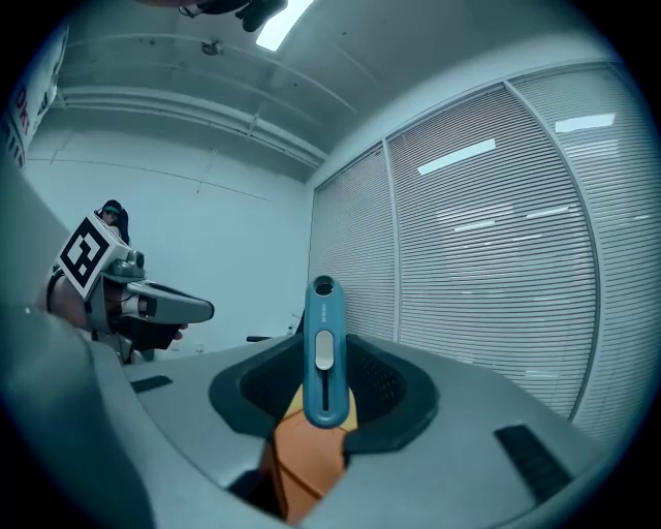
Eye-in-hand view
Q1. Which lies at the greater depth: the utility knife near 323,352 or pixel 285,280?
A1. pixel 285,280

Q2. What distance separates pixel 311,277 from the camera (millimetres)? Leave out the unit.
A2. 1785

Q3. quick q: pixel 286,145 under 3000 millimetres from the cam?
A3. yes

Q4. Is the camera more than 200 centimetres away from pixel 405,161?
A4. no

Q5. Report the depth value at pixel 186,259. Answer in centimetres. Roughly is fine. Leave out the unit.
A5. 129

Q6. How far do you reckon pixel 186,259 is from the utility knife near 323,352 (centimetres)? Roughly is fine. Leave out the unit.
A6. 191

